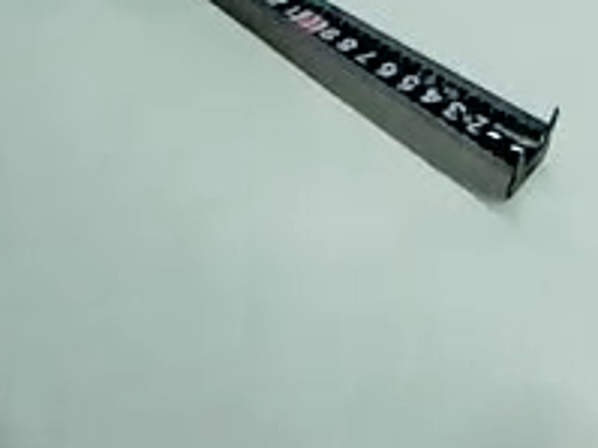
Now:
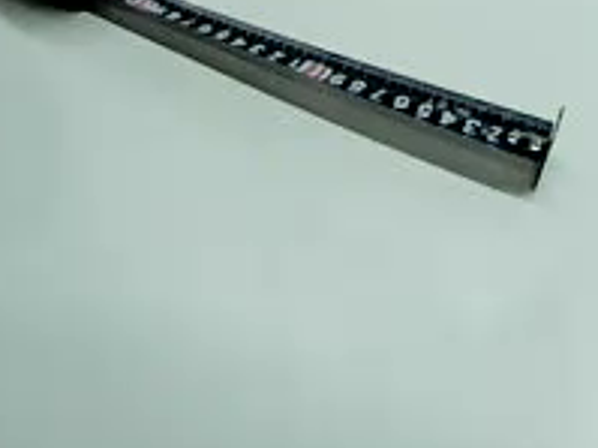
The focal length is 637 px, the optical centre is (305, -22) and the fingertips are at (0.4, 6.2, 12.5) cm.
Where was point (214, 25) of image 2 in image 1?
out of view
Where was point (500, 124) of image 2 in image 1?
[487, 114]
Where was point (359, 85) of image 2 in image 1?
[349, 44]
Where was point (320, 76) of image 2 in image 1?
[313, 28]
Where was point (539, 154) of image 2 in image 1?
[520, 157]
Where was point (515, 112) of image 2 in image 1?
[507, 104]
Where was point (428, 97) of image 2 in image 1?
[417, 69]
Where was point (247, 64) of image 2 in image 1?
[251, 6]
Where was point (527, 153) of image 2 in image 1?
[505, 153]
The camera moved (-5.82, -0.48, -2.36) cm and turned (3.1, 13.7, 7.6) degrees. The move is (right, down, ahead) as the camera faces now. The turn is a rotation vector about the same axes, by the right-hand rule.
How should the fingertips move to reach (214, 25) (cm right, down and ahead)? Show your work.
Same point in image 1: out of view, so can't triangulate
Estimated depth ~ 29.9 cm
Right of the camera = (x - centre x) * depth / focal length = (214 - 305) * 29.9 / 637 = -4.3 cm
Down from the camera = (y - centre y) * depth / focal length = (25 - (-22)) * 29.9 / 637 = 2.2 cm
Offset = (right, down, depth) - fingertips = (-4.3, 2.2, 29.9) - (0.4, 6.2, 12.5) = (-4.7, -4.0, 17.4) cm
Between the fingers? no
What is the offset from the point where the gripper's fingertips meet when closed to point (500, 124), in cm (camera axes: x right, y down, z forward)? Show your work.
Same point in image 1: (487, 114)
Lens distortion: large, but it has little effect on this depth
With the camera's turn undone = (487, 114) rotated by (-3.1, -13.7, -7.6) degrees = (349, 129)
Parallax in x = 349 - 500 = -151 px
Pixels from centre = 349 - 305 = 44 px
Depth = (focal length * move right - pixels from centre * move ahead) / parallax = (637 * (-5.82) - 44 * (-2.36)) / (-151) = (-3707.34 - (-103.84)) / (-151) = -3603.5 / (-151) = 23.9 cm
Right of the camera ~ 7.7 cm
Down from the camera ~ 5.8 cm
Offset = (right, down, depth) - fingertips = (7.7, 5.8, 23.9) - (0.4, 6.2, 12.5) = (7.3, -0.4, 11.4) cm
Between the fingers? no
